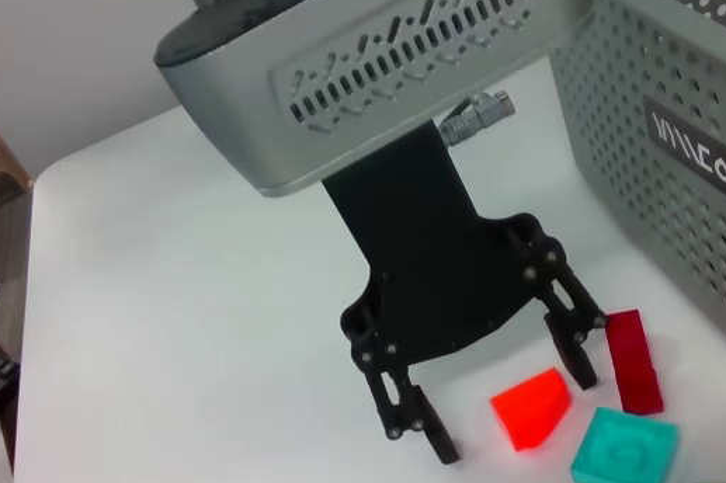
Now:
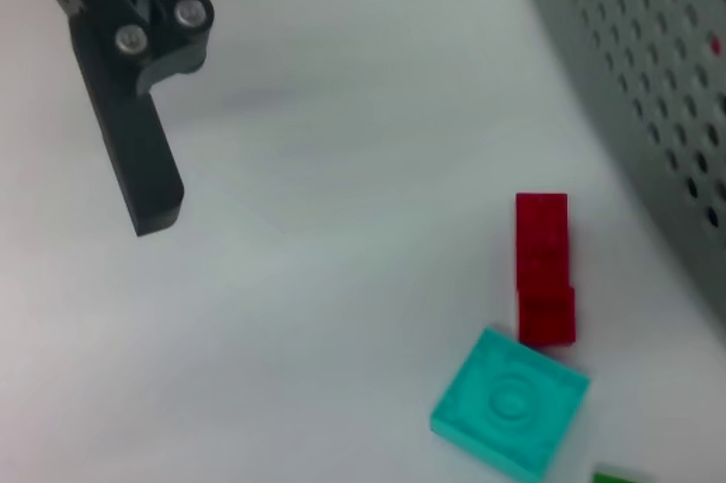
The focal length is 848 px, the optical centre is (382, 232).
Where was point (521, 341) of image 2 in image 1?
[625, 411]
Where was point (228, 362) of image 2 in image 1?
[427, 463]
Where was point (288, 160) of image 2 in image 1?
hidden
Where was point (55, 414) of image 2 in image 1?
out of view
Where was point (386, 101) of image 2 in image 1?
hidden
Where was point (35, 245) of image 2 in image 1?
[286, 413]
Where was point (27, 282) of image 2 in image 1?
[286, 437]
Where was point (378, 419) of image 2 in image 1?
[537, 481]
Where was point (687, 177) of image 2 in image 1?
[707, 277]
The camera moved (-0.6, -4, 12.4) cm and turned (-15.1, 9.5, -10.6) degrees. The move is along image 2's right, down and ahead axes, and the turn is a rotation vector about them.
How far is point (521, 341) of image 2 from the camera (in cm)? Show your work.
In image 1: (625, 411)
Lens distortion: small
Without the rotation = (625, 411) rotated by (15.1, -9.5, 10.6) degrees = (460, 210)
Shift in y = 210 - 341 = -131 px
Pixels from centre = 210 - 232 = -22 px
Depth = (focal length × move down - pixels from centre × move ahead) / shift = (848 × (-4) - (-22) × 12.4) / (-131) = (-3392 - (-272.8)) / (-131) = -3119.2 / (-131) = 23.8 cm
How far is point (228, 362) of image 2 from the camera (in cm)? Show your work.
In image 1: (427, 463)
Lens distortion: small
Without the rotation = (427, 463) rotated by (15.1, -9.5, 10.6) degrees = (265, 227)
Shift in y = 227 - 362 = -135 px
Pixels from centre = 227 - 232 = -5 px
Depth = (focal length × move down - pixels from centre × move ahead) / shift = (848 × (-4) - (-5) × 12.4) / (-135) = (-3392 - (-62)) / (-135) = -3330 / (-135) = 24.7 cm
